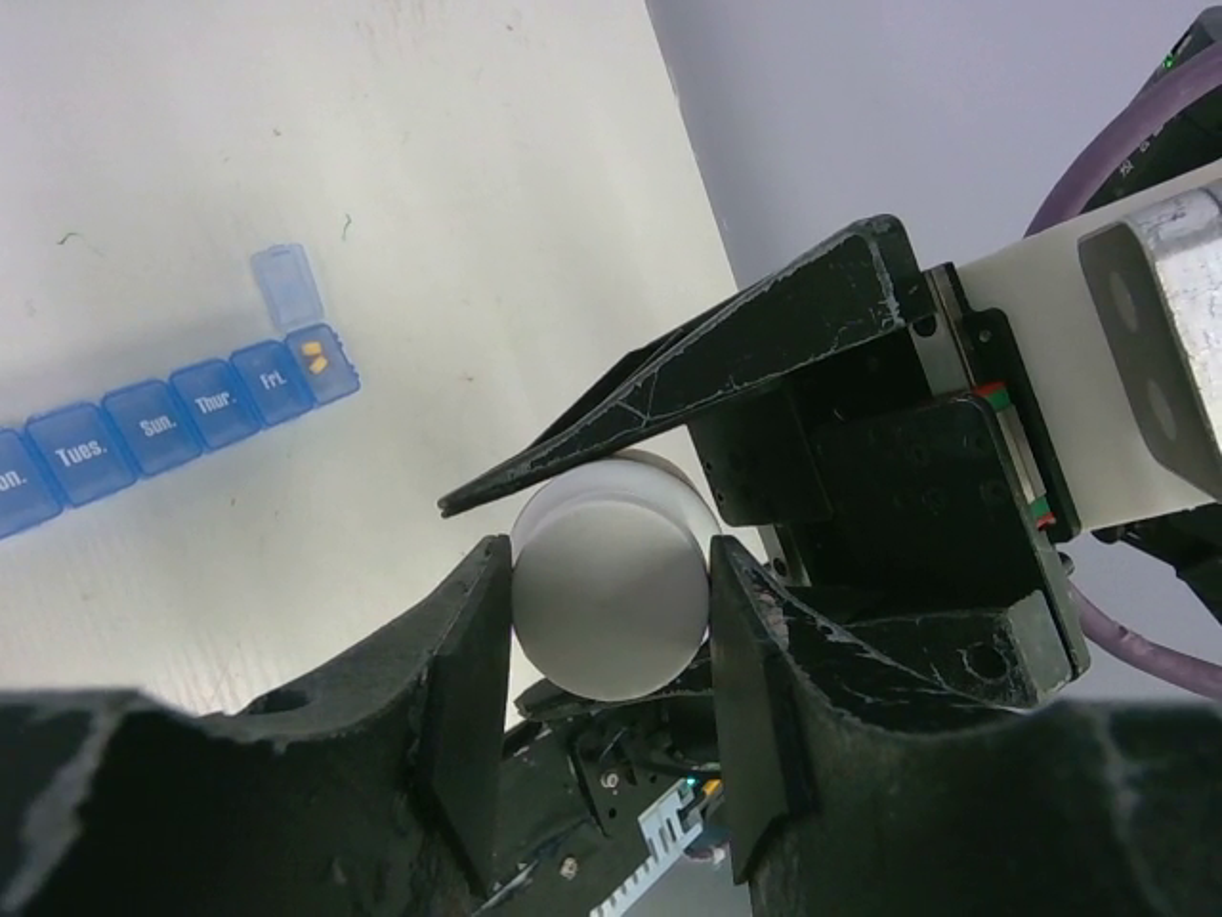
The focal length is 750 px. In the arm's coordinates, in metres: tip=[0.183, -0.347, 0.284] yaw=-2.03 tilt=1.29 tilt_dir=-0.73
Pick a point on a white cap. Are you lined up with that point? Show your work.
White cap: at (613, 539)
Where the gripper would land if lowered vertically: (610, 553)
Offset right in the image ~ -0.008 m
Offset up in the image ~ 0.000 m
Image right, in the arm's axes = (cos(yaw), sin(yaw)) = (cos(-2.03), sin(-2.03)) = (-0.443, -0.896)
Image up, in the arm's axes = (-sin(yaw), cos(yaw)) = (0.896, -0.443)
Move = offset right * image right + offset up * image up = -0.008 * (-0.443, -0.896) + 0.000 * (0.896, -0.443) = (0.004, 0.007) m
New position = tip + move = (0.183, -0.347) + (0.004, 0.007) = (0.187, -0.340) m
Length of the move = sqrt(0.004**2 + 0.007**2) = 0.008 m
Lined up (within 0.02 m)? 0.008 < 0.02, so yes
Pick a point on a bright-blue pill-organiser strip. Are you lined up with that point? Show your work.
Bright-blue pill-organiser strip: at (79, 453)
Where the gripper would land if lowered vertically: (610, 553)
Offset right in the image ~ -0.063 m
Offset up in the image ~ 0.067 m
Image right, in the arm's axes = (cos(yaw), sin(yaw)) = (cos(-2.03), sin(-2.03)) = (-0.443, -0.896)
Image up, in the arm's axes = (-sin(yaw), cos(yaw)) = (0.896, -0.443)
Move = offset right * image right + offset up * image up = -0.063 * (-0.443, -0.896) + 0.067 * (0.896, -0.443) = (0.088, 0.027) m
New position = tip + move = (0.183, -0.347) + (0.088, 0.027) = (0.271, -0.320) m
Length of the move = sqrt(0.088**2 + 0.027**2) = 0.092 m
Lined up (within 0.02 m)? 0.092 >= 0.02, so no
